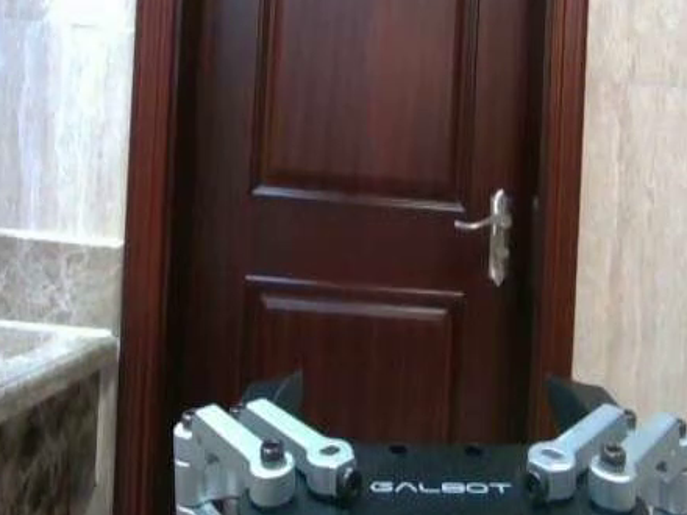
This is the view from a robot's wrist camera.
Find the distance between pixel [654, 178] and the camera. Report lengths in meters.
about 0.92 meters

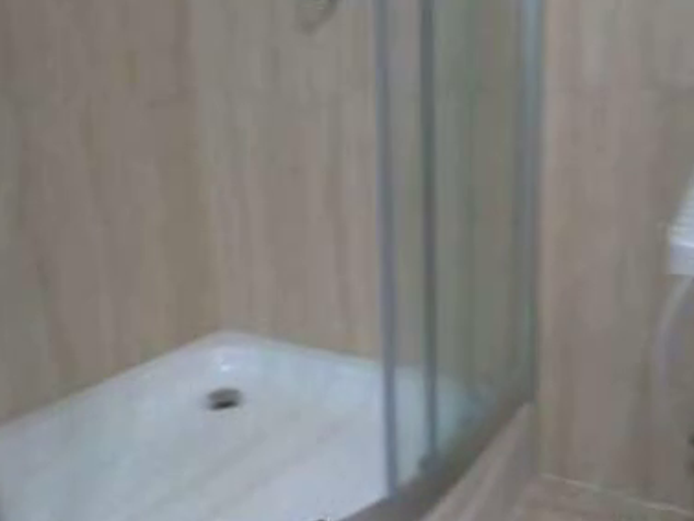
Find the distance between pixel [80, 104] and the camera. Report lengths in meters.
about 1.37 meters

